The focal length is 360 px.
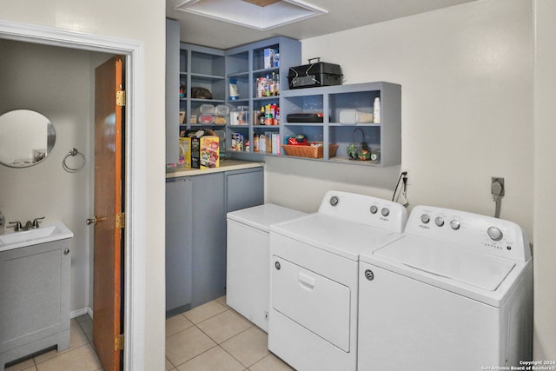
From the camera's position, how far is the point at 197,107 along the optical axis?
3.67 meters

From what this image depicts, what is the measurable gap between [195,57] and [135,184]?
2181 millimetres

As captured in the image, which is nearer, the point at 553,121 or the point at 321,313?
the point at 553,121

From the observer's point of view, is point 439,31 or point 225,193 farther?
point 225,193

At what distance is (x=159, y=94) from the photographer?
200 cm

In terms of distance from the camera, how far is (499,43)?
2070mm

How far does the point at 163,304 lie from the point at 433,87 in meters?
2.21

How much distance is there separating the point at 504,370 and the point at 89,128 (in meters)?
3.09

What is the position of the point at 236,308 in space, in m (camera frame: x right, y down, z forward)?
(-0.35, 1.04, 3.03)

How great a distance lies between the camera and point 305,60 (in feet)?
10.4

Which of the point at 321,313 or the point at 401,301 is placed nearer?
the point at 401,301

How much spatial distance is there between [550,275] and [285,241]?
1.38m

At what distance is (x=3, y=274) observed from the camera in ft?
7.51

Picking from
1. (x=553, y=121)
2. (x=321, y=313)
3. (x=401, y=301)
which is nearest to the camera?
(x=553, y=121)

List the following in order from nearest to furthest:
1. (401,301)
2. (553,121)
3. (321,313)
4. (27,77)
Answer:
(553,121), (401,301), (321,313), (27,77)

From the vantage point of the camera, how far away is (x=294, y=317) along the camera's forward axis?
2289 millimetres

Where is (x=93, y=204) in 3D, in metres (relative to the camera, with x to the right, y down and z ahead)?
(-1.49, 0.15, 2.88)

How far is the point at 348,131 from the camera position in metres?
2.87

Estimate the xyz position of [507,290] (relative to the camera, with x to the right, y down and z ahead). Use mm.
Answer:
(961, 440, 1488)

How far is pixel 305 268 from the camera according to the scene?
2189 millimetres

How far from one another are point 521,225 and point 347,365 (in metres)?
1.29

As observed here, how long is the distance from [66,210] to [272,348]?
1.92 meters

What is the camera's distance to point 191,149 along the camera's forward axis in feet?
10.2
